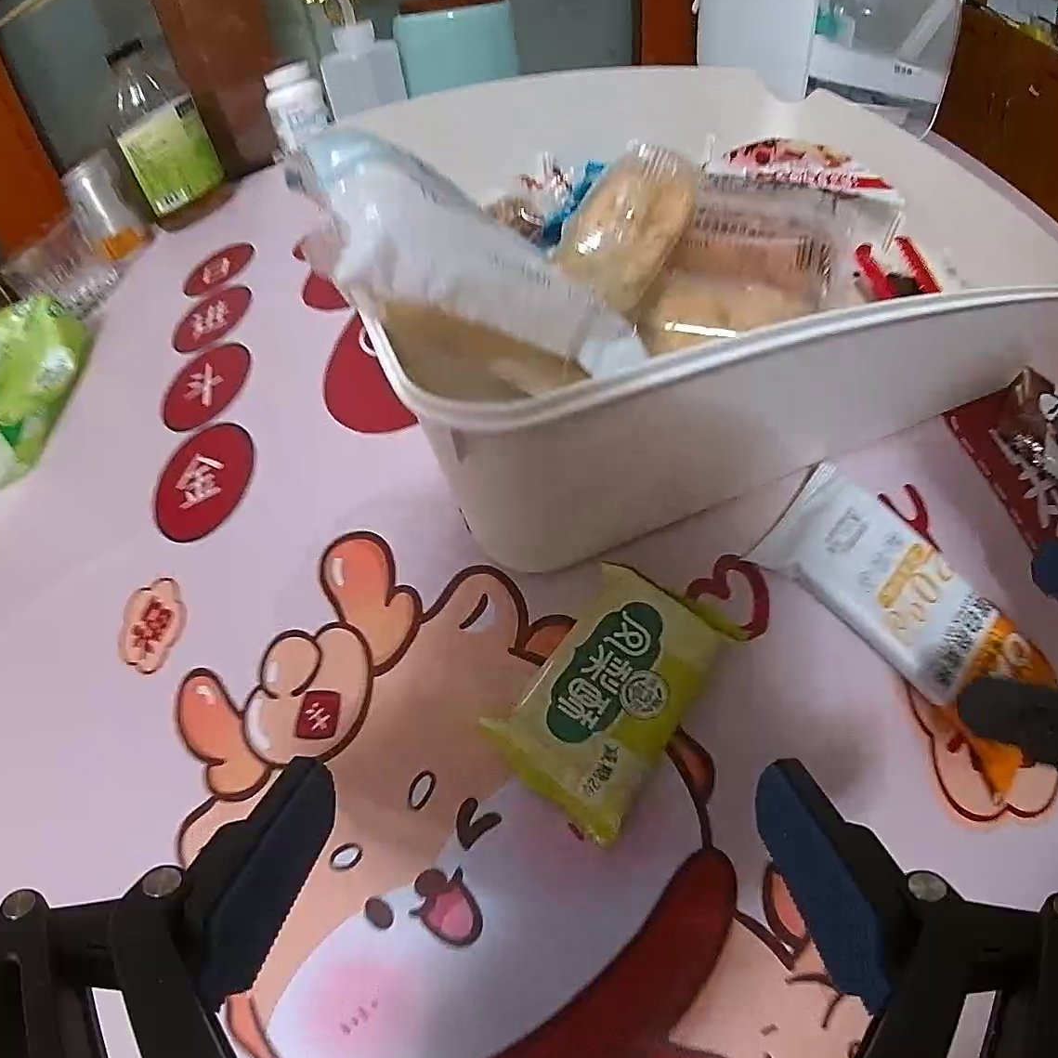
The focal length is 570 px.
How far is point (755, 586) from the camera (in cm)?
17.9
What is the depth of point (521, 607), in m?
0.181
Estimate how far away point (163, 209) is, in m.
0.308
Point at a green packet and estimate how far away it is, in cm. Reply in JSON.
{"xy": [586, 733], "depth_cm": 14.7}
